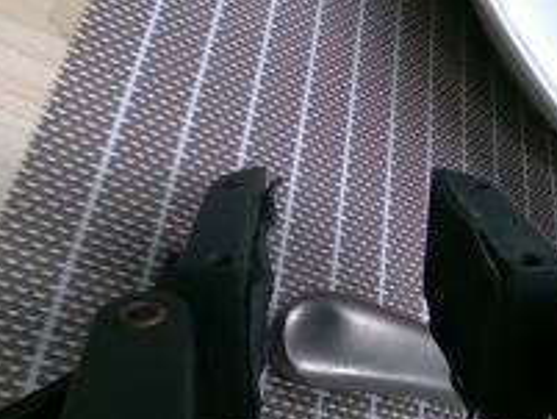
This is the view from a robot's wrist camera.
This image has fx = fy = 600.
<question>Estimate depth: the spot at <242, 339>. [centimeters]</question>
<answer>approx. 7.2 cm</answer>
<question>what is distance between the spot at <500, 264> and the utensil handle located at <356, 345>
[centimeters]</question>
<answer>approx. 4.8 cm</answer>
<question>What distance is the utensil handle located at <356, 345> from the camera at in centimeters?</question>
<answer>approx. 11.6 cm</answer>
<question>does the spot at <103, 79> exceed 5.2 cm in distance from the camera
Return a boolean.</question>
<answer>true</answer>
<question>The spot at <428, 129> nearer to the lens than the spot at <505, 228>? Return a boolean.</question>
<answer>false</answer>
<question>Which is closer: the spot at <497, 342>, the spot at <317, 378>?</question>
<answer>the spot at <497, 342></answer>
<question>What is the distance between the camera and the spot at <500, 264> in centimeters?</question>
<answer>approx. 7.4 cm</answer>
